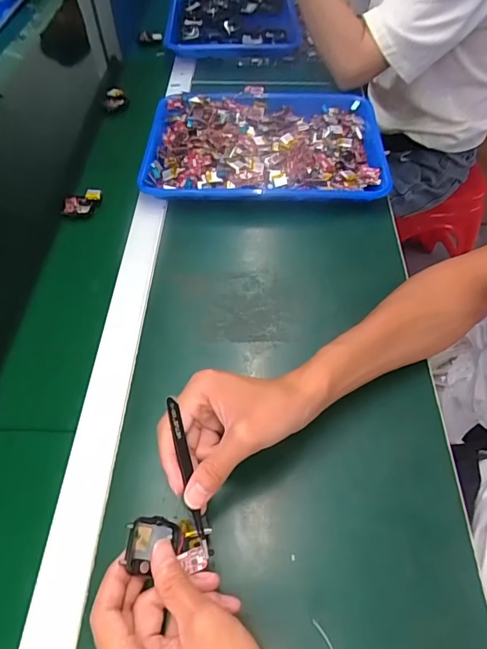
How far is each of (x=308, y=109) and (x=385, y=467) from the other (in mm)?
550

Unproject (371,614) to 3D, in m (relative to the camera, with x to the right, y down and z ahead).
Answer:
(0.092, 0.210, 0.318)

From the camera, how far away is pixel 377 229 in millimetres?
539

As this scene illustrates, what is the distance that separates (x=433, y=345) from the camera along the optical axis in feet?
1.38

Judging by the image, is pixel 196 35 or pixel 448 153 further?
pixel 448 153

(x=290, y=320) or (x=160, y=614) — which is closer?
(x=160, y=614)

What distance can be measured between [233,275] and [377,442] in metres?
0.24

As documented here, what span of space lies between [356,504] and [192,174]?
440 mm

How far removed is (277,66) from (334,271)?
0.48 m

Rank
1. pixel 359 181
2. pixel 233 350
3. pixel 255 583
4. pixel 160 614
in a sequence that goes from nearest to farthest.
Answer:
pixel 160 614, pixel 255 583, pixel 233 350, pixel 359 181

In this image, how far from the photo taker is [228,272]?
0.52 meters

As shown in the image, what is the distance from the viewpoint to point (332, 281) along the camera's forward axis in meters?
0.51

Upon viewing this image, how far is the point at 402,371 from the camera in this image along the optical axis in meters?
0.42

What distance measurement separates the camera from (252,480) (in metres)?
0.38

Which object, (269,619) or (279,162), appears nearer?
(269,619)

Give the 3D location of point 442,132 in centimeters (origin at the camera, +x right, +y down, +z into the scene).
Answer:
(38.4, -37.0, 84.7)

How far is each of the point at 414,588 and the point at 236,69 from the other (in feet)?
2.69

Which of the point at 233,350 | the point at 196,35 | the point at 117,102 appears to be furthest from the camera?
the point at 196,35

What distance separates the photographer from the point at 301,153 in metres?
0.59

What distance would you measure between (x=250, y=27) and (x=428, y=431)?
0.79m

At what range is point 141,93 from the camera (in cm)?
104.0

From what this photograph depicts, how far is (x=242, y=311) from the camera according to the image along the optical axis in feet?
1.59

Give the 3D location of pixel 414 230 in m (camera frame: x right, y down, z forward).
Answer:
(0.433, -0.237, 1.109)
